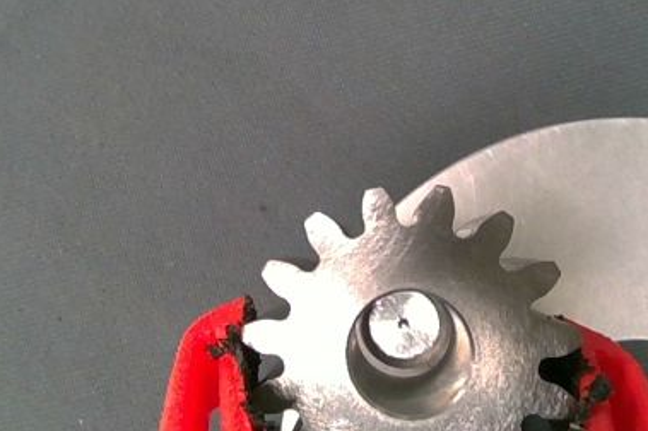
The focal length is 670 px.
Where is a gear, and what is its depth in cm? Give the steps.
Location: (411, 344)
Endpoints: (275, 396), (546, 317)
Apparent size = sqrt((546 - 275)^2 + (396 - 317)^2) = 282 px
True size ≈ 3.4 cm
Distance = focal length * true size / apparent size = 670 * 3.4 / 282 = 8.1 cm
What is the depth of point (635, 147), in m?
0.125
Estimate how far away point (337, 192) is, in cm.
14.0
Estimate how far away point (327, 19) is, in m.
0.147
